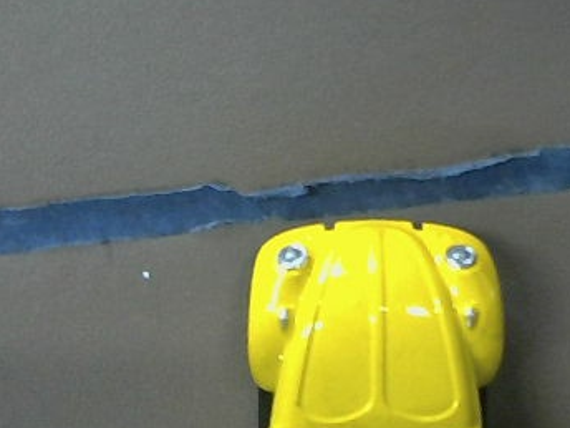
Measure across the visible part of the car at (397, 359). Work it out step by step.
Actual size ≈ 4.7 cm
Endpoints: (249, 359), (501, 359)
Size in pixels = 501 - 249 = 252 px
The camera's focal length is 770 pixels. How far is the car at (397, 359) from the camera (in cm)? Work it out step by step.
Distance from the camera = focal length × actual size / size in pixels = 770 × 4.7 / 252 = 14.4 cm
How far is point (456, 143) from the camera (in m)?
0.159
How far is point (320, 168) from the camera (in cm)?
15.9
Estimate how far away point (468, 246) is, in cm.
14.6
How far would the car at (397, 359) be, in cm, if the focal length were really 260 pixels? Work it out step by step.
Distance from the camera = focal length × actual size / size in pixels = 260 × 4.7 / 252 = 4.8 cm
